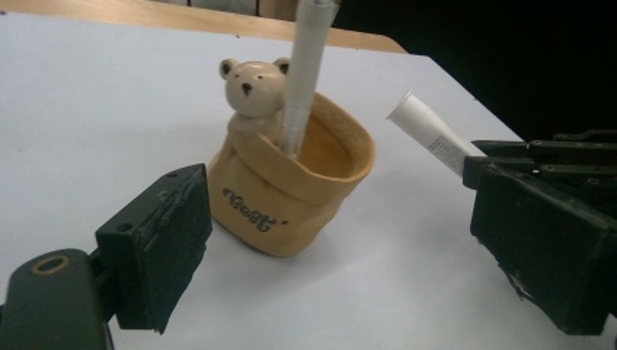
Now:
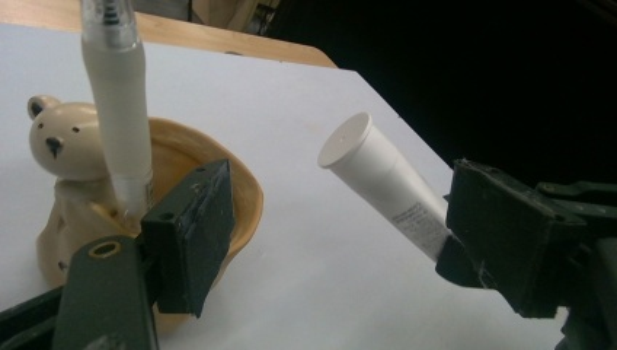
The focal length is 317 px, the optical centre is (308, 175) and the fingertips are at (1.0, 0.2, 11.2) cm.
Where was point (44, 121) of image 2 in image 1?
[238, 73]
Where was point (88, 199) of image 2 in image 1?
[258, 131]
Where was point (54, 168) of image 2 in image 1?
[243, 105]
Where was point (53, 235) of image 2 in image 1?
[222, 166]
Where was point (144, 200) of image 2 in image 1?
[303, 130]
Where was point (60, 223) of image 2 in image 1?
[231, 153]
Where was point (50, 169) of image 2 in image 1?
[236, 108]
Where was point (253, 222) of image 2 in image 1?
[368, 164]
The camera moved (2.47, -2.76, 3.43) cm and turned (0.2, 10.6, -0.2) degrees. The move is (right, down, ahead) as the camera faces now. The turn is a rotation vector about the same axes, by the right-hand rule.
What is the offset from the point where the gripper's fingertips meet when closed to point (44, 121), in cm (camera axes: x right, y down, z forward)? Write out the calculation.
In image 1: (238, 73)
Lens distortion: small
Corrected for the turn = (238, 73) rotated by (-0.2, -10.6, 0.2) degrees = (174, 68)
Disparity in x = 174 − 44 = 130 px
Pixels from centre = 174 − 308 = -134 px
Depth = (focal length × move right − pixels from centre × move ahead) / disparity = (317 × 2.47 − (-134) × 3.43) / 130 = (782.99 − (-459.62)) / 130 = 1242.61 / 130 = 9.6 cm
Right of the camera = (x − centre x) × depth / focal length = (44 − 308) × 9.6 / 317 = -8.0 cm
Down from the camera = (y − centre y) × depth / focal length = (121 − 175) × 9.6 / 317 = -1.6 cm
From the fingertips = (right, down, depth) − fingertips = (-8.0, -1.6, 9.6) − (1.0, 0.2, 11.2) = (-9.0, -1.8, -1.6) cm
Would closing now pinch that exact spot? no
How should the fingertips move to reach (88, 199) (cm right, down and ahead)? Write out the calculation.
In image 1: (258, 131)
Lens distortion: small
Corrected for the turn = (258, 131) rotated by (-0.2, -10.6, 0.2) degrees = (196, 130)
Disparity in x = 196 − 88 = 108 px
Pixels from centre = 196 − 308 = -112 px
Depth = (focal length × move right − pixels from centre × move ahead) / disparity = (317 × 2.47 − (-112) × 3.43) / 108 = (782.99 − (-384.16)) / 108 = 1167.15 / 108 = 10.8 cm
Right of the camera = (x − centre x) × depth / focal length = (88 − 308) × 10.8 / 317 = -7.5 cm
Down from the camera = (y − centre y) × depth / focal length = (199 − 175) × 10.8 / 317 = 0.8 cm
From the fingertips = (right, down, depth) − fingertips = (-7.5, 0.8, 10.8) − (1.0, 0.2, 11.2) = (-8.5, 0.6, -0.4) cm
Would closing now pinch that exact spot? no
